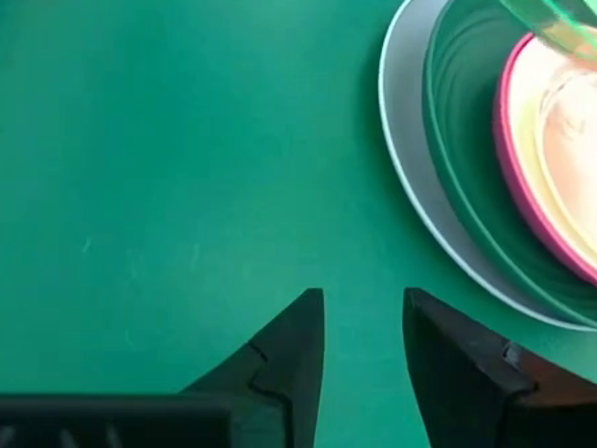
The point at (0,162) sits 206 mm from the camera.
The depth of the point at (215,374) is 65 mm.
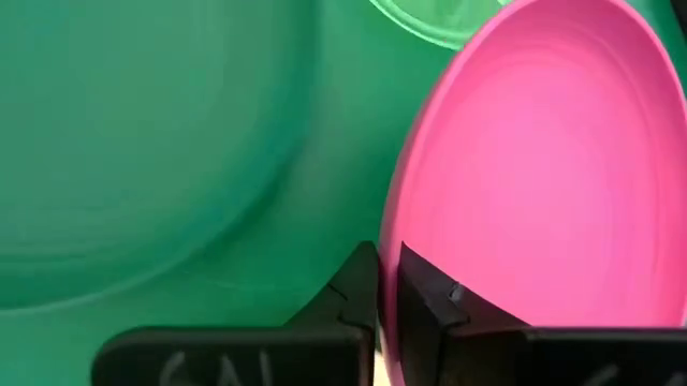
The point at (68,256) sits 160 mm from the camera.
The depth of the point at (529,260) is 152 mm.
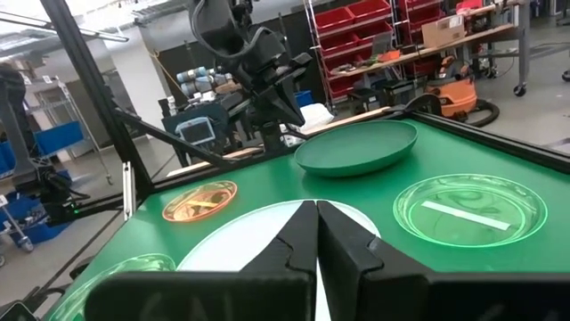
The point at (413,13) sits 3317 mm from the camera.
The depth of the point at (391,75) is 2951 mm.
